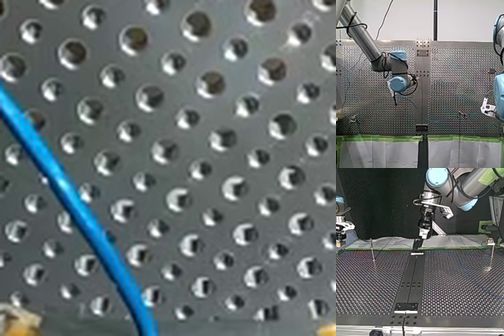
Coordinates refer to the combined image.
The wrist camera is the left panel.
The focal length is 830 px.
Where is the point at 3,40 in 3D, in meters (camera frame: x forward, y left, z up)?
(0.264, 0.051, 0.040)

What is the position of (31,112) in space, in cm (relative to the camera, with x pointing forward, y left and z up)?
(27.7, 4.5, 1.8)

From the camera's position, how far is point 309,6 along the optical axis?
25.7 cm

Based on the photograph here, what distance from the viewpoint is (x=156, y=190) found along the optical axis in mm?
290

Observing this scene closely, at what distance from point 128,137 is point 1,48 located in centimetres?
5.0

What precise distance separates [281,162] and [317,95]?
0.086 feet

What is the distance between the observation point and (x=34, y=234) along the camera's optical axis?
0.987ft

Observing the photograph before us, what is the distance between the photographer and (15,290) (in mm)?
314

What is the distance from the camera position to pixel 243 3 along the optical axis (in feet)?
0.843

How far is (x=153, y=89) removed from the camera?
0.277 m

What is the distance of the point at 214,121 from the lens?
277 millimetres

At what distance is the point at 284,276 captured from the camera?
30.8 centimetres

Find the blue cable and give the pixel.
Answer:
(1,101)

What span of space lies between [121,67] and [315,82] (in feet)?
0.204
